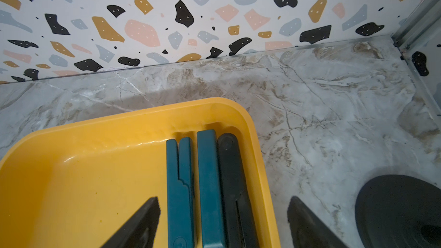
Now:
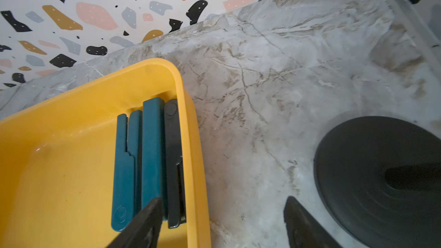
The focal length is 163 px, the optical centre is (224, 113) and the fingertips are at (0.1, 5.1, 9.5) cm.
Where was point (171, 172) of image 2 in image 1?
[229, 208]
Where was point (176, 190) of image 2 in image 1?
[236, 226]
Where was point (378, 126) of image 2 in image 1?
[407, 184]
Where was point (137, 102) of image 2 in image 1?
[184, 128]
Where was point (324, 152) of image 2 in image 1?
[368, 202]
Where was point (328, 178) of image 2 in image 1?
[373, 226]
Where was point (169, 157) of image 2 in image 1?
[227, 192]
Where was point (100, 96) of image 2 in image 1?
[155, 121]
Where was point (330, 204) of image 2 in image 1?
out of view
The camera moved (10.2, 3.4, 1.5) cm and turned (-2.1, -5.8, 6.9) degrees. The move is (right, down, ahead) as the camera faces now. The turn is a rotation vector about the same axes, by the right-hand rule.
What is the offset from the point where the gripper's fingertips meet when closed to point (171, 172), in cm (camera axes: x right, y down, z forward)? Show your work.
In image 1: (229, 208)
Lens distortion: small
Without the rotation = (229, 208) rotated by (2.1, 5.8, -6.9) degrees = (256, 199)
Parallax in x = 256 - 171 = 85 px
Pixels from centre = 256 - 224 = 32 px
Depth = (focal length × move right - pixels from centre × move ahead) / parallax = (163 × 10.2 - 32 × 1.5) / 85 = (1662.6 - 48) / 85 = 1614.6 / 85 = 19.0 cm
Right of the camera ≈ -6.2 cm
Down from the camera ≈ 6.4 cm
From the fingertips = (right, down, depth) - fingertips = (-6.2, 6.4, 19.0) - (0.1, 5.1, 9.5) = (-6.3, 1.3, 9.5) cm
Between the fingers? no
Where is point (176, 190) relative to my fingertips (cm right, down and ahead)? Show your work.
In image 1: (236, 226)
Lens distortion: small
Without the rotation = (236, 226) rotated by (2.1, 5.8, -6.9) degrees = (265, 216)
Parallax in x = 265 - 176 = 89 px
Pixels from centre = 265 - 224 = 41 px
Depth = (focal length × move right - pixels from centre × move ahead) / parallax = (163 × 10.2 - 41 × 1.5) / 89 = (1662.6 - 61.5) / 89 = 1601.1 / 89 = 18.0 cm
Right of the camera ≈ -5.3 cm
Down from the camera ≈ 8.0 cm
From the fingertips = (right, down, depth) - fingertips = (-5.3, 8.0, 18.0) - (0.1, 5.1, 9.5) = (-5.4, 2.9, 8.5) cm
Between the fingers? no
